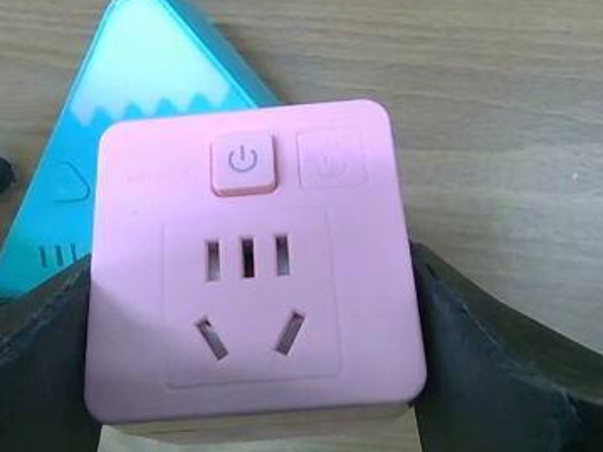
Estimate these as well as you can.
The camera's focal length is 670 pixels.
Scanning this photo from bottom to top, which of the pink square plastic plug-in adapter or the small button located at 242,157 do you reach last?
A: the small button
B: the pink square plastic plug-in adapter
A
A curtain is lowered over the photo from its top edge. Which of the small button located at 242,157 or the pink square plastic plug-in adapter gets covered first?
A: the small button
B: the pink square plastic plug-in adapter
A
